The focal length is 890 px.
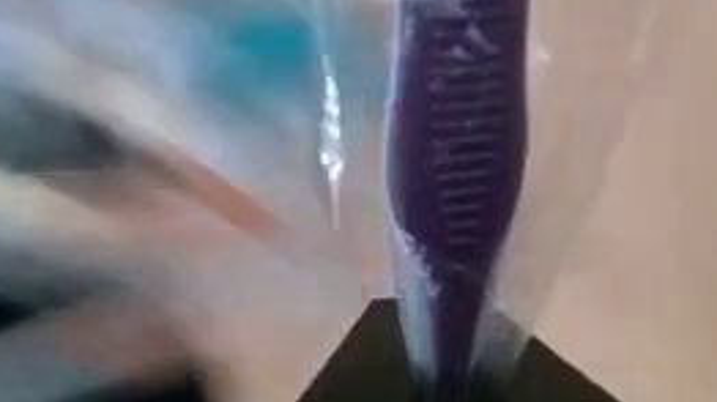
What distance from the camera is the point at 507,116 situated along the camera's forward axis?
0.078 m

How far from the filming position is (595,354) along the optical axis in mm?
264

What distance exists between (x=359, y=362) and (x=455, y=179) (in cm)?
2.0

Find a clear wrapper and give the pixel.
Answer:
(458, 116)

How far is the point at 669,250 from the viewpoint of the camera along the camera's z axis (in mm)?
240

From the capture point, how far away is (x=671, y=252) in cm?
24.0

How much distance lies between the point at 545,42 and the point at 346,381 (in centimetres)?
19.6

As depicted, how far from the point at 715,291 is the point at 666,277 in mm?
14

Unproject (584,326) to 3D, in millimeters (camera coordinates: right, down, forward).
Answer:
(67, 37, 265)

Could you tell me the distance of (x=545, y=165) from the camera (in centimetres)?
26.6

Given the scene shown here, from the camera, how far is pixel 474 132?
0.257 feet

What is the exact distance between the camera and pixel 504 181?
80 millimetres

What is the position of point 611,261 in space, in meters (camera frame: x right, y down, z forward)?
(0.072, 0.017, 0.254)

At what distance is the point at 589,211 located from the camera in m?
0.257
